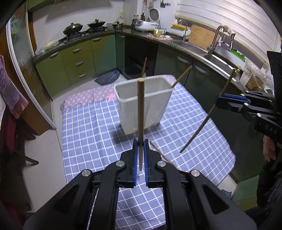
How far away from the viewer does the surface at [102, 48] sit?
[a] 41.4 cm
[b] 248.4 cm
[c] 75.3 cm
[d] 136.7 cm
[d] 136.7 cm
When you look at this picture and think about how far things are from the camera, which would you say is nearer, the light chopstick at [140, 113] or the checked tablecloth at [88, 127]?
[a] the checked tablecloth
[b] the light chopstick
[b] the light chopstick
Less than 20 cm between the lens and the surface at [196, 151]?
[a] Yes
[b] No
[b] No
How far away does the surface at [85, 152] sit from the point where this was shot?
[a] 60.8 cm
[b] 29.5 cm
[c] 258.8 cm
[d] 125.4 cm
[b] 29.5 cm
